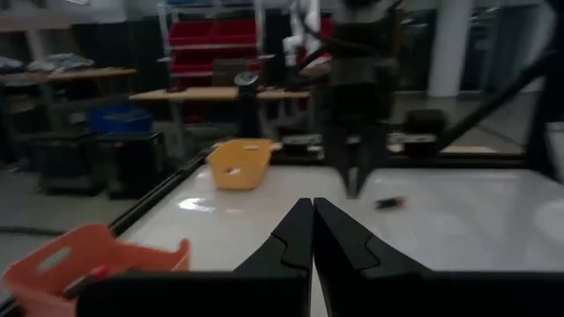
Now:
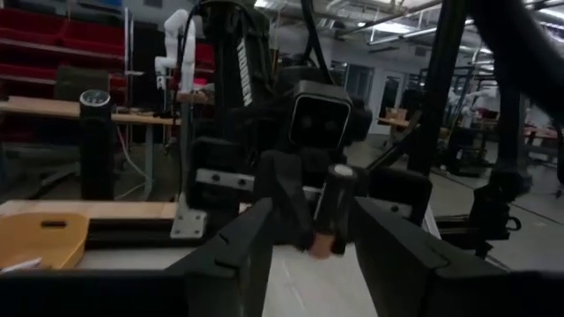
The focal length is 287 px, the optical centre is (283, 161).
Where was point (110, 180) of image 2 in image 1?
hidden
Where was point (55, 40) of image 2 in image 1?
[209, 40]
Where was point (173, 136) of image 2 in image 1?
[299, 110]
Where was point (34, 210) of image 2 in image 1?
hidden
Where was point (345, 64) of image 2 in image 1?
[493, 9]
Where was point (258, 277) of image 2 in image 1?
on the gripper
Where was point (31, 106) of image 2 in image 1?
[199, 94]
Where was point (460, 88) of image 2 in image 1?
out of view
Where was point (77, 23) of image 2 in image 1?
[223, 22]
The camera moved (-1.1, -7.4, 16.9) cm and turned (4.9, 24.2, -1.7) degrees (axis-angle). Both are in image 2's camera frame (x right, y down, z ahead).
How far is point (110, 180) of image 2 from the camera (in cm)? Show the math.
Match in image 1: hidden, so can't triangulate
Depth by eye ≈ 136.9 cm
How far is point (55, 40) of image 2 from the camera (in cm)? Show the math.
Match in image 1: (209, 40)
Lens distortion: small
Corrected for the turn = (209, 40) rotated by (-4.9, -24.2, 1.7) degrees = (64, 40)
Disparity in x = 64 - 55 = 9 px, too small to triangulate
Depth by eye ≈ 288.4 cm
